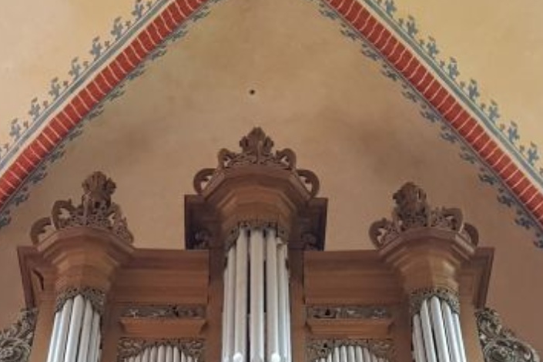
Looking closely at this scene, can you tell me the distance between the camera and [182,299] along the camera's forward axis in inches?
330

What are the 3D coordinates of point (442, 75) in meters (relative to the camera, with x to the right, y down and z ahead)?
(1.45, -0.89, 9.72)

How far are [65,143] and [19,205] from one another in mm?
701

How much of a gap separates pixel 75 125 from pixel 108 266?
6.25ft

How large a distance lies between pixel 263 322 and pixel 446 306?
1.32m

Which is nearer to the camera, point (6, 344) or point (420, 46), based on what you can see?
point (6, 344)

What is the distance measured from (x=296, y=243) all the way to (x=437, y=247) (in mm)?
1127

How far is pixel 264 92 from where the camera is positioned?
1036cm

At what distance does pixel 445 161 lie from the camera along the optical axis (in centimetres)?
1014

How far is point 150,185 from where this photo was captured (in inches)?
422

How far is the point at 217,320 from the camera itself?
8130mm

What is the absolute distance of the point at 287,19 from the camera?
32.6 feet

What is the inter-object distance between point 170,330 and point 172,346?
14 centimetres

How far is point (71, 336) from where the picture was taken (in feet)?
25.3

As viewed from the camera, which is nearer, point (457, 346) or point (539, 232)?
point (457, 346)

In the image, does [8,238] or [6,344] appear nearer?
[6,344]

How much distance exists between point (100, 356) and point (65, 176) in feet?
9.22

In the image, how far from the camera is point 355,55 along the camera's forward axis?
32.7 feet

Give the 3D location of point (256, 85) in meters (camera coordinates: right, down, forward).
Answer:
(-0.14, -0.85, 10.32)

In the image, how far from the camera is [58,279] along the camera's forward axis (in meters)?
8.31

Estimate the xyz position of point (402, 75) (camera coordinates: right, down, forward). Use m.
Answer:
(1.12, -0.90, 9.81)
